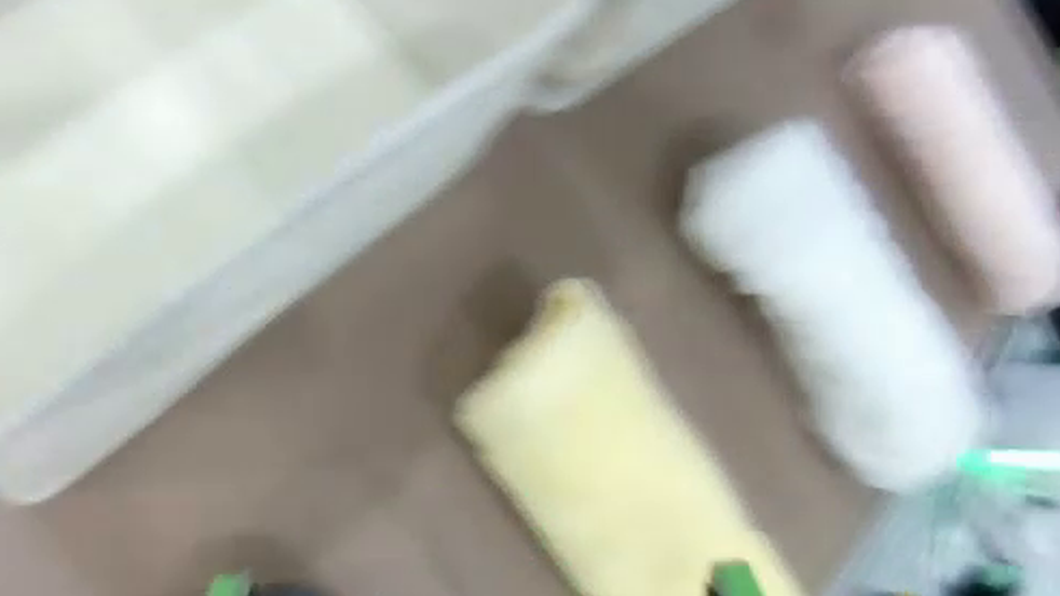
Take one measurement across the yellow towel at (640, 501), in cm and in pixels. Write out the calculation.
Actual size ≈ 8.7 cm
Edge pixels: (552, 560), (712, 454)
Apparent size = √((712 − 552)² + (560 − 454)²) = 192 px
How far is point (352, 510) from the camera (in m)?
0.343
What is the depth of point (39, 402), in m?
0.188
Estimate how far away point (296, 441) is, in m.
0.339
